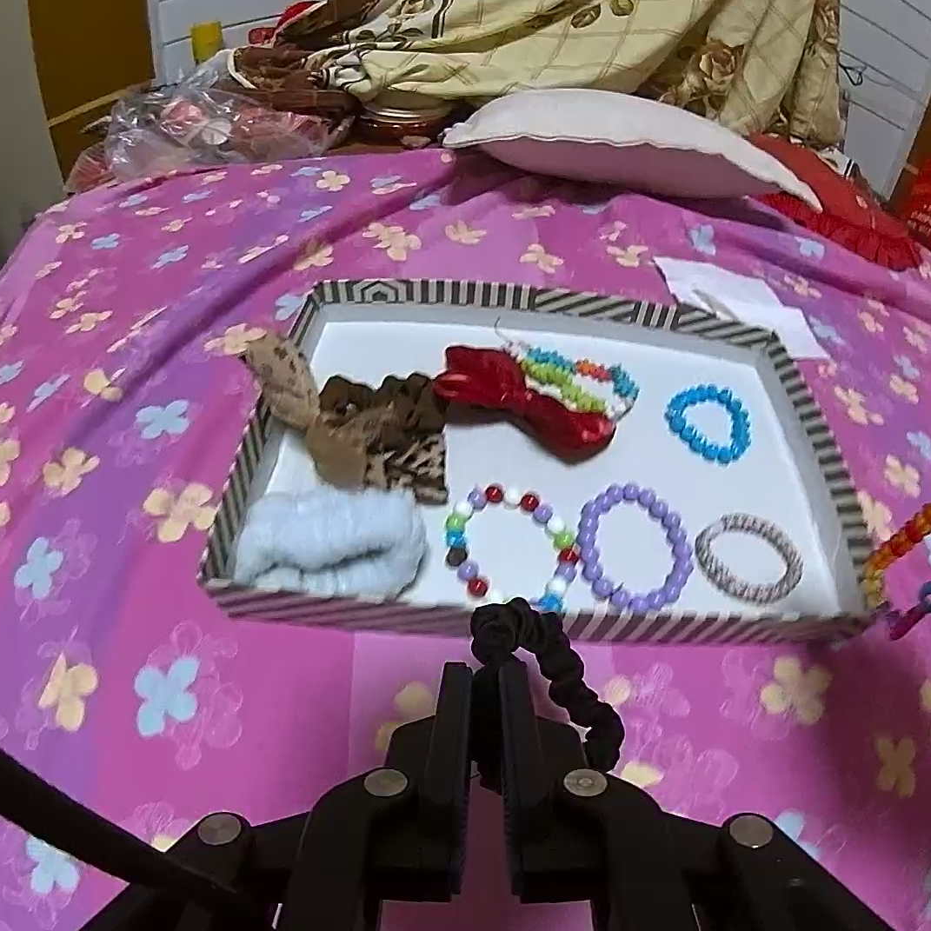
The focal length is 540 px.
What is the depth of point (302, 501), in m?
0.224
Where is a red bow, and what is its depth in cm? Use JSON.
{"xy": [484, 379], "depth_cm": 29.2}
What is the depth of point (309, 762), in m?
0.201
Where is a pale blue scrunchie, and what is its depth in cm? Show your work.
Pixel: (344, 543)
Edge pixels: (237, 539), (427, 544)
Span in the image = √((427 - 237)² + (544 - 539)²) = 190 px
True span ≈ 8.1 cm
Distance = focal length × true span / span in the image = 540 × 8.1 / 190 = 23.0 cm
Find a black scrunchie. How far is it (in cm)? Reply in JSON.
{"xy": [508, 626], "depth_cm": 14.1}
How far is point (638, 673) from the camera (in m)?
0.233
